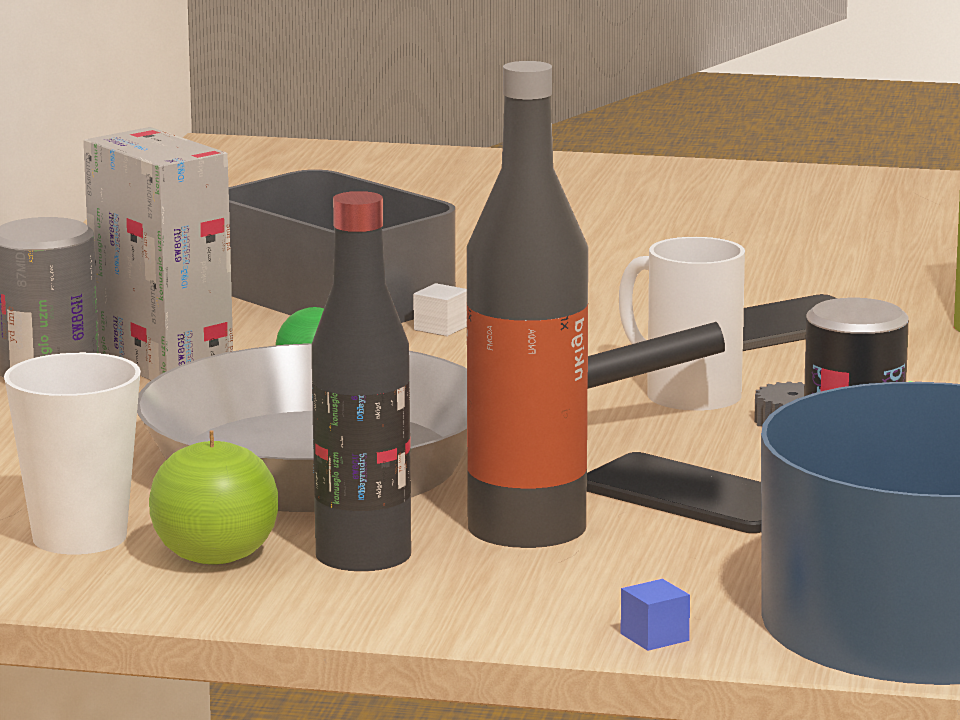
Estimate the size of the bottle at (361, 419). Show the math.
Physical size: about 23.6 cm
Edge pixels: (357, 191), (364, 570)
Apparent size = sqrt((364 - 357)^2 + (570 - 191)^2) = 379 px
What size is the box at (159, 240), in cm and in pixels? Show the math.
Physical size: about 18.2 cm
Edge pixels: (154, 128), (165, 371)
Apparent size = sqrt((165 - 154)^2 + (371 - 128)^2) = 243 px
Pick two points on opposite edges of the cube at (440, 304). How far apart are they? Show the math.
Physical size: about 3.9 cm
Edge pixels: (440, 284), (440, 334)
Apparent size = 334 - 284 = 50 px
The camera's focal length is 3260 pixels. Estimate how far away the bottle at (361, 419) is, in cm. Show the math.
Depth = focal length * physical size / apparent size = 3260 * 23.6 / 379 = 203.0 cm
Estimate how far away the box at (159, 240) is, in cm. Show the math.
Depth = focal length * physical size / apparent size = 3260 * 18.2 / 243 = 244.2 cm
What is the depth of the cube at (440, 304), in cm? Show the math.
Depth = focal length * physical size / apparent size = 3260 * 3.9 / 50 = 254.3 cm
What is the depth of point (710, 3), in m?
6.619
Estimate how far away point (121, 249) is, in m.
2.360
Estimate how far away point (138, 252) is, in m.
2.342
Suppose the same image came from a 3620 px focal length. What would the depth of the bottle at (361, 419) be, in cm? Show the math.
Depth = focal length * physical size / apparent size = 3620 * 23.6 / 379 = 225.4 cm
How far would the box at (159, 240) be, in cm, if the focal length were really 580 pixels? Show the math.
Depth = focal length * physical size / apparent size = 580 * 18.2 / 243 = 43.4 cm
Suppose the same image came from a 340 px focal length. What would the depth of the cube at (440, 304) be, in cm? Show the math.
Depth = focal length * physical size / apparent size = 340 * 3.9 / 50 = 26.5 cm
